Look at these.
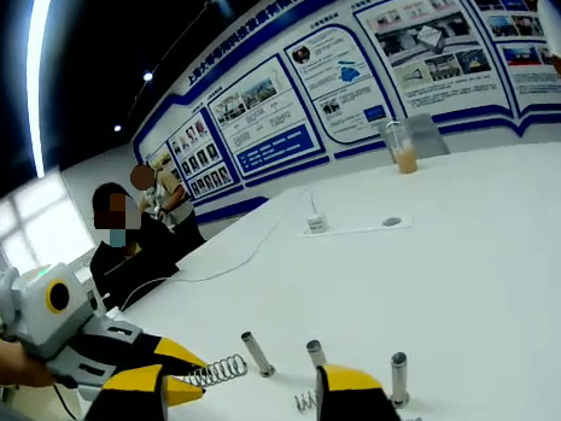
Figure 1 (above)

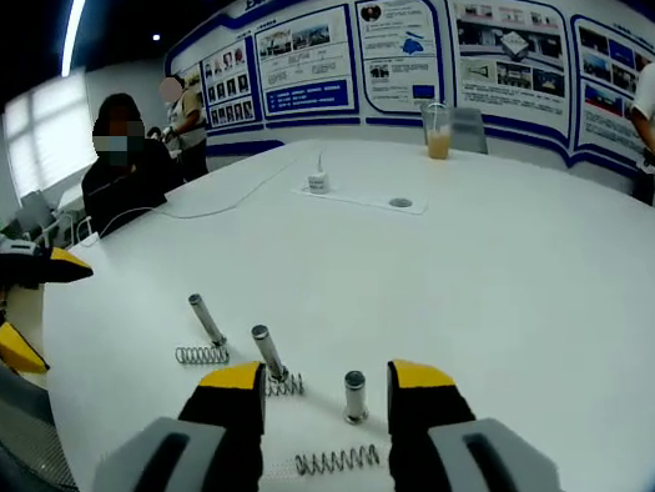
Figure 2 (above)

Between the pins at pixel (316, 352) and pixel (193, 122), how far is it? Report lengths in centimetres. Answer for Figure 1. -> 343
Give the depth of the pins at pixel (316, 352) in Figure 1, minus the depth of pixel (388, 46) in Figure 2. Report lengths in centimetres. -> -145
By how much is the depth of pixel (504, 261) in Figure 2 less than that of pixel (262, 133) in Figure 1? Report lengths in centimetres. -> 238
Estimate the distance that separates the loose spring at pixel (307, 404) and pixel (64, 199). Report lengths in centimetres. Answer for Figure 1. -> 502
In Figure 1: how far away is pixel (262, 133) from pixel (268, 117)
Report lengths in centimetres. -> 20
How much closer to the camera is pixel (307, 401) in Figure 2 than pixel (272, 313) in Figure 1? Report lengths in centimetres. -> 17
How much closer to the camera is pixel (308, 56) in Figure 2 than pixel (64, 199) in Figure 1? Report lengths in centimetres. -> 134
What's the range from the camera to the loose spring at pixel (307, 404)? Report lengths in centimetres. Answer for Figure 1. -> 17
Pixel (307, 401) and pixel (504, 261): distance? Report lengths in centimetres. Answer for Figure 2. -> 28
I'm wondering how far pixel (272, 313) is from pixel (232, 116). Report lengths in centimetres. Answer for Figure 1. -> 278
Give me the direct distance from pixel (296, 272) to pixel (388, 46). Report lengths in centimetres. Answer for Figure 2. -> 216
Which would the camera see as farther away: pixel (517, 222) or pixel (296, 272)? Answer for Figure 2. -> pixel (517, 222)
